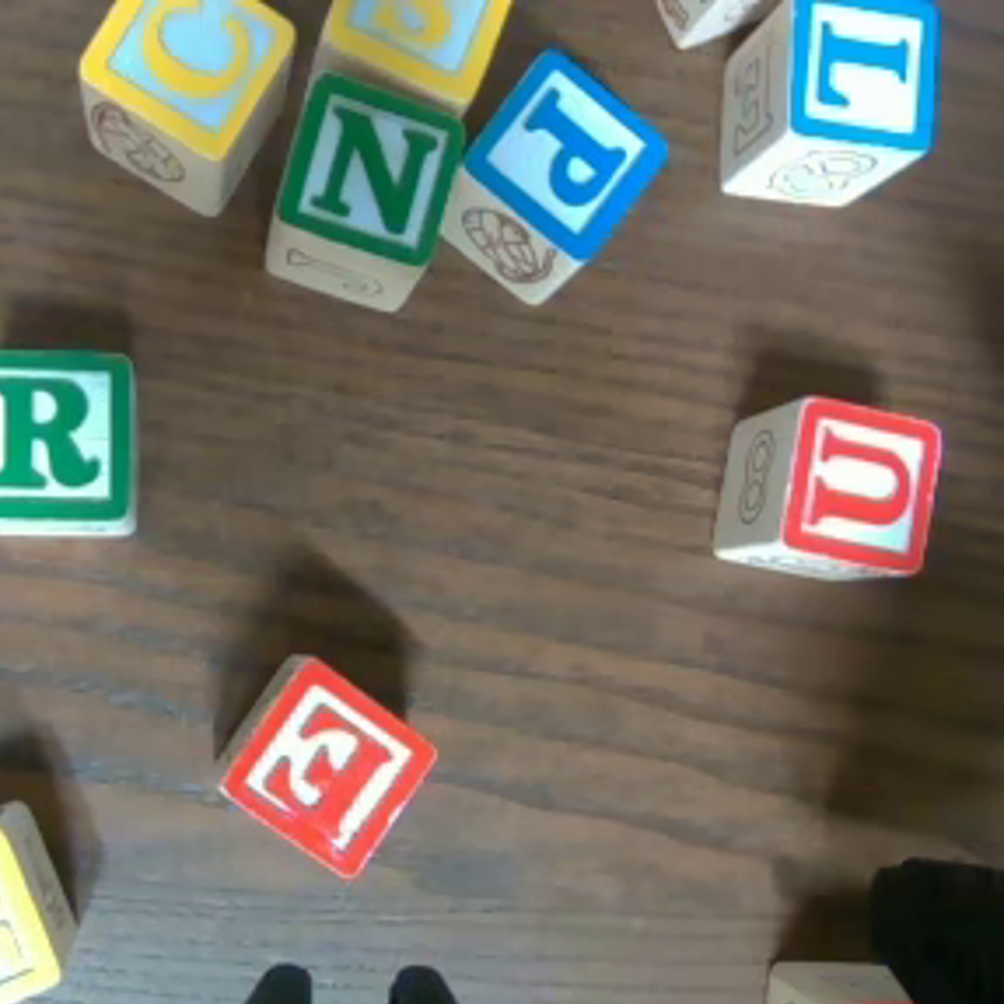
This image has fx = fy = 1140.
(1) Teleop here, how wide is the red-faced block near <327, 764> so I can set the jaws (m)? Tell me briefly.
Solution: The width across the red-faced block near <327, 764> works out to 0.032 m.
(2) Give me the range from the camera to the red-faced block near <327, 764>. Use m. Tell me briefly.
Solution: Seen from the camera, the red-faced block near <327, 764> lies at a depth of 0.204 m.
